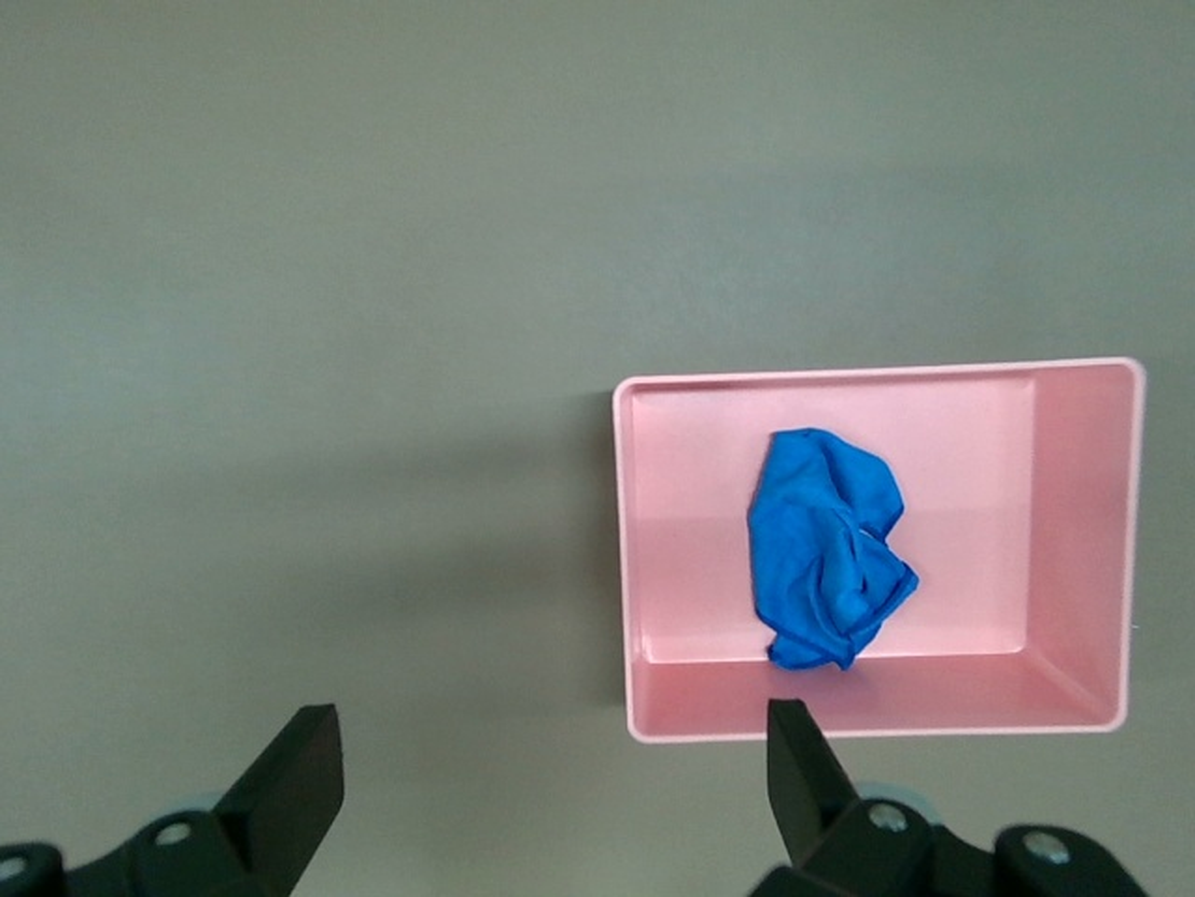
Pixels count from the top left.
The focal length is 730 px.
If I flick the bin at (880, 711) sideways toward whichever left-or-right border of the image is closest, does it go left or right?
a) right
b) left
a

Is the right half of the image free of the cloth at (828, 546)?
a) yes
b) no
b

